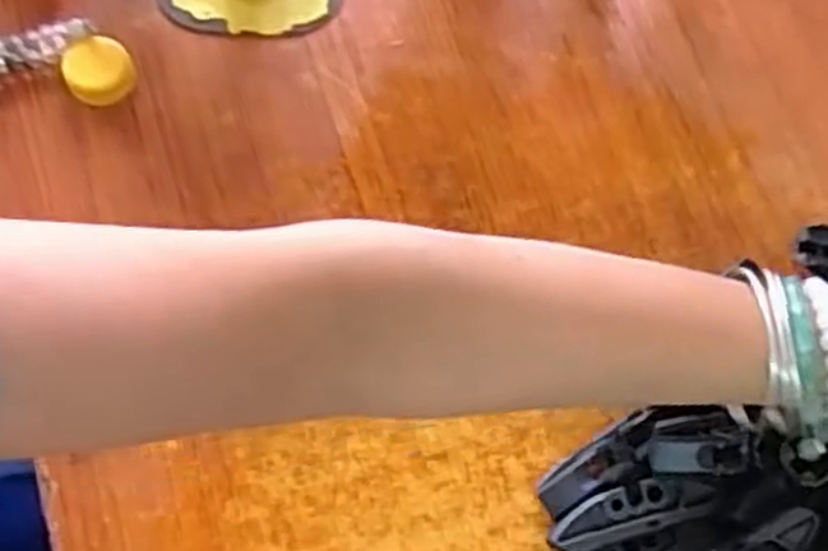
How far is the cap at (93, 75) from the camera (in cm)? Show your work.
Edges: (59, 71), (136, 71)
Real size ≈ 3.5 cm
Size in pixels = 136 - 59 = 77 px
Focal length ≈ 980 px
Distance from the camera = focal length * real size / size in pixels = 980 * 3.5 / 77 = 44.5 cm
